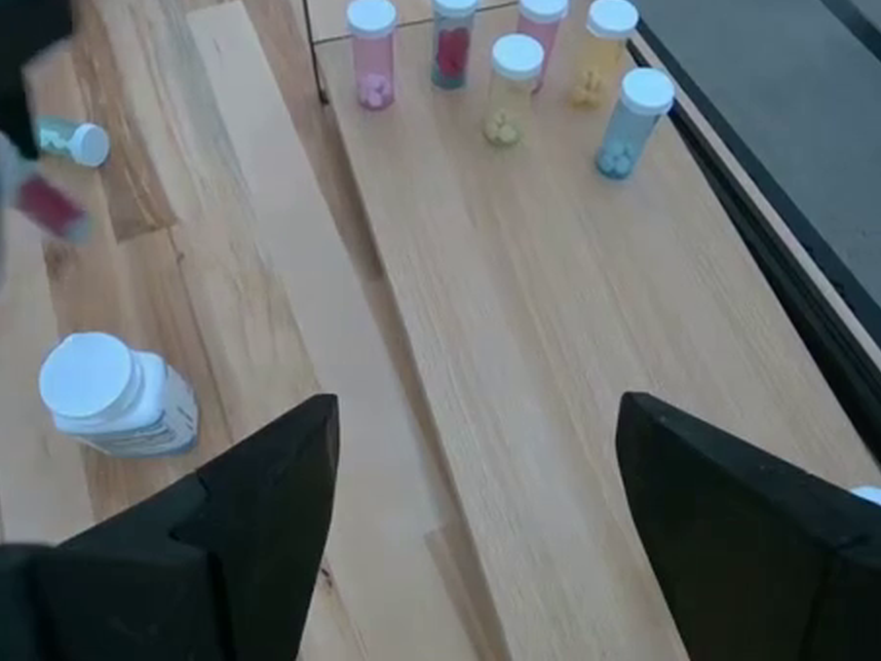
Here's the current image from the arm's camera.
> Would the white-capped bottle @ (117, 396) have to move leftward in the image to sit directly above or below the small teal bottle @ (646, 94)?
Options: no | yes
no
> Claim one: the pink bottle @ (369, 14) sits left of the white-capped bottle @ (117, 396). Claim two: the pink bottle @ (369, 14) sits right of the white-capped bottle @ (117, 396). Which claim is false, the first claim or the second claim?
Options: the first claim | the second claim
the first claim
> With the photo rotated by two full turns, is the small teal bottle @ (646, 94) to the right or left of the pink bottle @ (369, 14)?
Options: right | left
right
